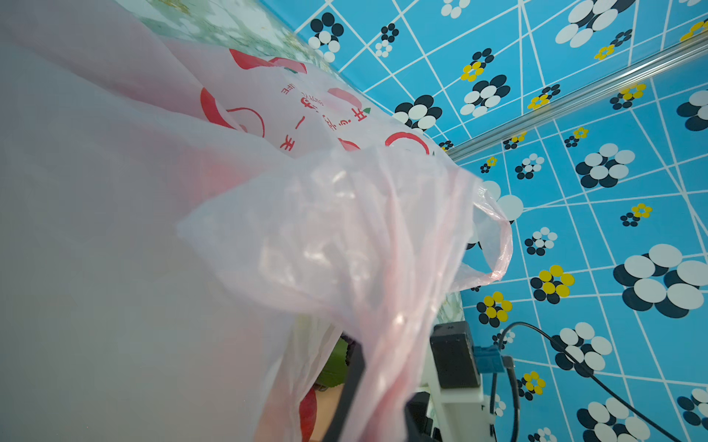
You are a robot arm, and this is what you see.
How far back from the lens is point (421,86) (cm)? 64.3 cm.
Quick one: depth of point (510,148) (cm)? It's about 79.3 cm away.
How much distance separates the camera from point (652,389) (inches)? Looks like 20.2 in.
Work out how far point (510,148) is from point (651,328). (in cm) They're about 51.8 cm apart.
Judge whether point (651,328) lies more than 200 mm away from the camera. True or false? true
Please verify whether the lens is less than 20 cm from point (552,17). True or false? false
